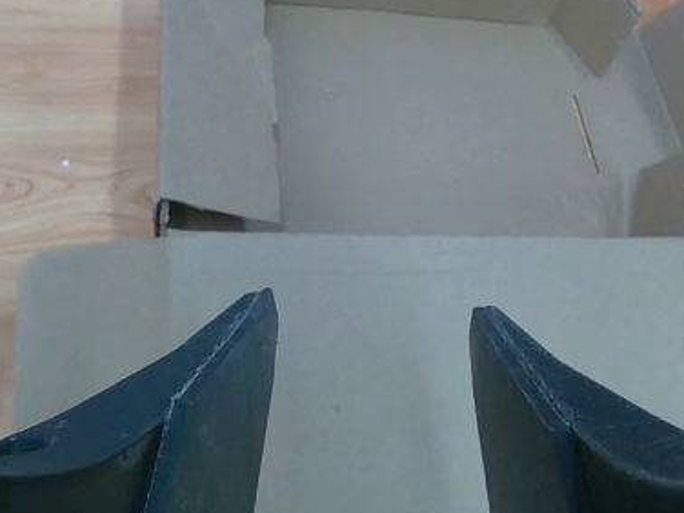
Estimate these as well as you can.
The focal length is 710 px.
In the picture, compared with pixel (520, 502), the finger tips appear higher.
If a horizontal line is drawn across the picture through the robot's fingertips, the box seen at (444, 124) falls above it.
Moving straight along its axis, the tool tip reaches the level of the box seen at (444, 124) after 9.5 inches.
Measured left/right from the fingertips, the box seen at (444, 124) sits 1.5 inches to the right.
